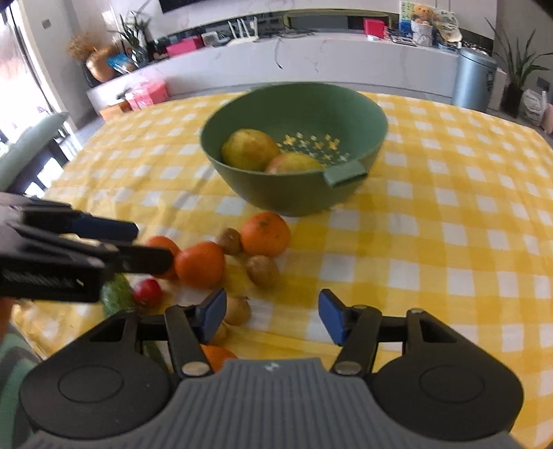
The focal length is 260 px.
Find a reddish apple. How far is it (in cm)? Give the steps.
Pixel: (293, 162)
Opposite edges: (269, 164), (318, 161)
Apparent span = sqrt((318 - 269)^2 + (164 - 161)^2) = 49 px
Actual span: about 4.7 cm
Depth = focal length * actual span / apparent span = 260 * 4.7 / 49 = 24.9 cm
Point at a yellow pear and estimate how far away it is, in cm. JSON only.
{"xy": [248, 149], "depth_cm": 25.5}
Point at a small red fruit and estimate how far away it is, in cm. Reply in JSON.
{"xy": [147, 292], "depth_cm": 21.4}
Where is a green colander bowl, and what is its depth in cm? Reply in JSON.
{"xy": [373, 114], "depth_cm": 24.9}
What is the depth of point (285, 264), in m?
0.24
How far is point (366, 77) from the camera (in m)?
1.32
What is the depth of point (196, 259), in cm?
20.7
